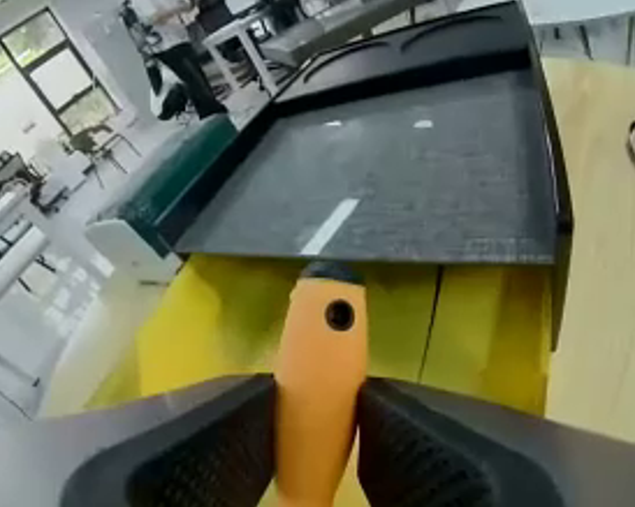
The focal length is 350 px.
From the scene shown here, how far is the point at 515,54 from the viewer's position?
6.75 inches

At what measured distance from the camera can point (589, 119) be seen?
0.22m

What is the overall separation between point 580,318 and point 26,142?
20.881 feet

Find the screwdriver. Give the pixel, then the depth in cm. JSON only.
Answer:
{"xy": [320, 320], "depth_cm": 10.4}

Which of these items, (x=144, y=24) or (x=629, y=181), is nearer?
(x=629, y=181)

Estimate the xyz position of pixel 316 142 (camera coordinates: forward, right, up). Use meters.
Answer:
(0.223, -0.001, 0.073)

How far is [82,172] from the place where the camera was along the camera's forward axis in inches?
194.88

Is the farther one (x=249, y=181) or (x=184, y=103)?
(x=184, y=103)

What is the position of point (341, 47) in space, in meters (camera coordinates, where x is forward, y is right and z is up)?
(0.313, 0.025, 0.204)

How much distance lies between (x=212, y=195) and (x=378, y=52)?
176 mm

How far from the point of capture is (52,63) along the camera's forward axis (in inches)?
164.85

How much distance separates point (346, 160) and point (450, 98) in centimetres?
7.5

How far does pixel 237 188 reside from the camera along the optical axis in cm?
22.9

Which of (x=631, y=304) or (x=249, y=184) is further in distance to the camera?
(x=249, y=184)

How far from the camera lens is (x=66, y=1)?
3864 mm

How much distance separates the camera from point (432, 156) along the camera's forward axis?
0.16 metres

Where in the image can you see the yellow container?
(492, 320)

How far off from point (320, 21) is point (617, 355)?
1641 millimetres

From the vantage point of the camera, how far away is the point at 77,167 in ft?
15.99
